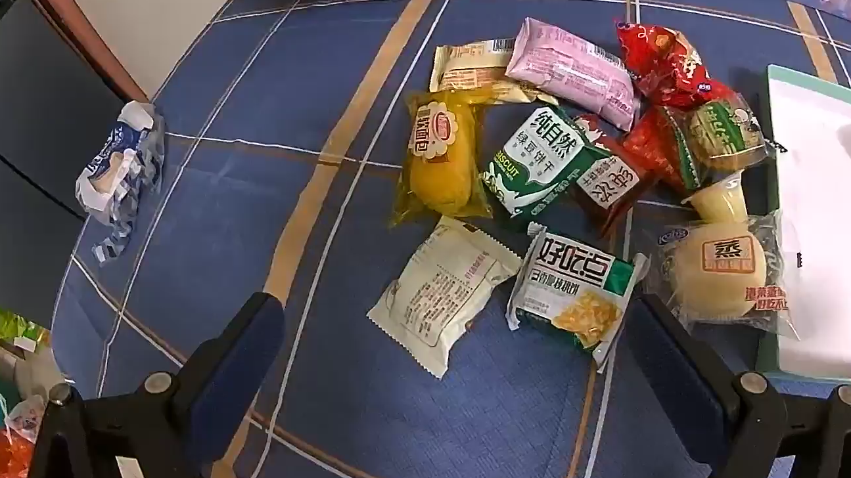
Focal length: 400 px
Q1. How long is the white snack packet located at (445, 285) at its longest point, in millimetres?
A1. 84 millimeters

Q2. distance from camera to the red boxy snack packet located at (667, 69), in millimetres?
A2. 230 millimeters

